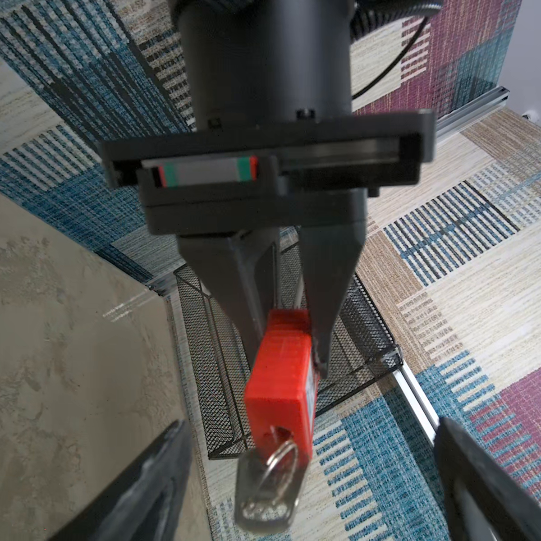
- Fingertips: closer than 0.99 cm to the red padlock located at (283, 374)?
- no
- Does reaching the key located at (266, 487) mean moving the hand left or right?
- left
